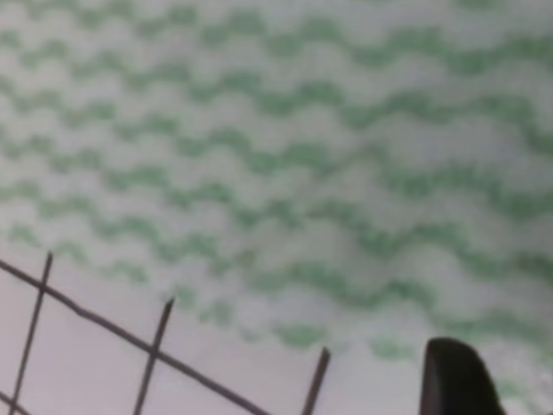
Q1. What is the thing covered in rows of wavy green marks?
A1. It looks like a piece of pale cloth, perhaps a towel.

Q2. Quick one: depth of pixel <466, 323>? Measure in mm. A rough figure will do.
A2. Roughly 149mm from the viewpoint.

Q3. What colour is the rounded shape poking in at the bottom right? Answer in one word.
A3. Black

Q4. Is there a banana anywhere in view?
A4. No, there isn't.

